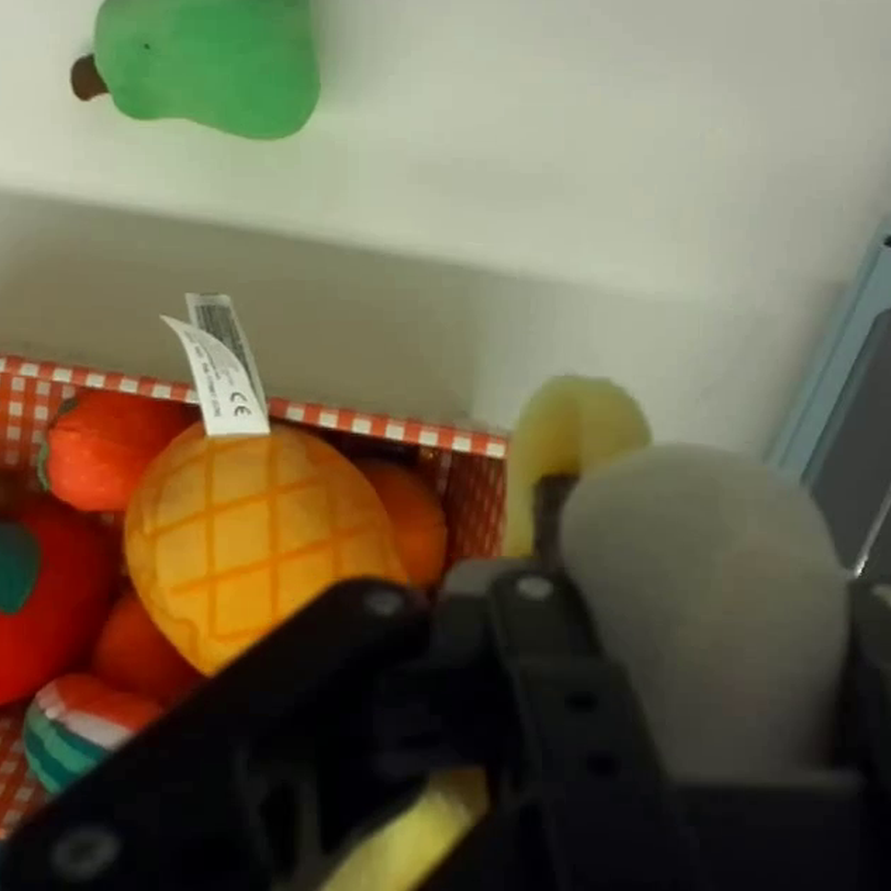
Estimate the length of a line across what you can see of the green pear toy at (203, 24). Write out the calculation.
Physical size ≈ 7.8 cm
Edge pixels: (99, 7), (317, 43)
Apparent size = √((317 − 99)² + (43 − 7)²) = 221 px
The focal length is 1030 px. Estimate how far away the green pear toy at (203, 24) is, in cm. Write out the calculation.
Depth = focal length × physical size / apparent size = 1030 × 7.8 / 221 = 36.4 cm
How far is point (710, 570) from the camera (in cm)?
13.1
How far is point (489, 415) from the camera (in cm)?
42.4
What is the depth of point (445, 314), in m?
0.41
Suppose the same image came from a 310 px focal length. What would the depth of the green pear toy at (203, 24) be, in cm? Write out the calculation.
Depth = focal length × physical size / apparent size = 310 × 7.8 / 221 = 10.9 cm
